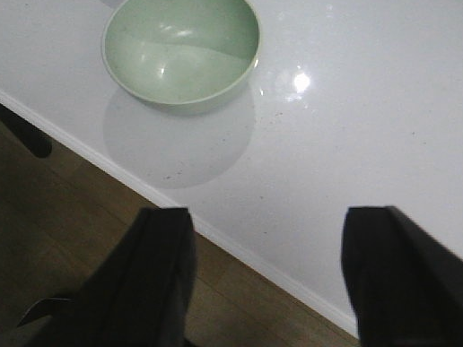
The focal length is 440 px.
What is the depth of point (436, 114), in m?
0.402
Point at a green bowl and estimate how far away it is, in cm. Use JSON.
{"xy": [180, 46], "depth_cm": 42.5}
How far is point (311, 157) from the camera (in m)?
0.383
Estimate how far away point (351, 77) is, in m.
0.422
